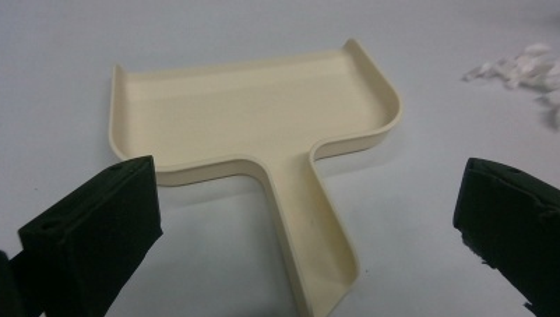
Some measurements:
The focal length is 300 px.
### Please identify which of point (6, 99) and point (546, 105) is nearest the camera.
point (6, 99)

### Next: depth of the dustpan at pixel (253, 111) minus depth of point (261, 200). I need it in cm.
3.6

### Say which is nearer to the lens: point (239, 13) or point (180, 141).
point (180, 141)

### Point (171, 207) to the dustpan at pixel (253, 111), how far? I need it in cm.
8.1

### Between point (250, 92) and point (180, 141), what's the distance? I need it in cm.
6.0

### How much is the distance from point (546, 105) to point (239, 13)? I need it in cm.
26.0

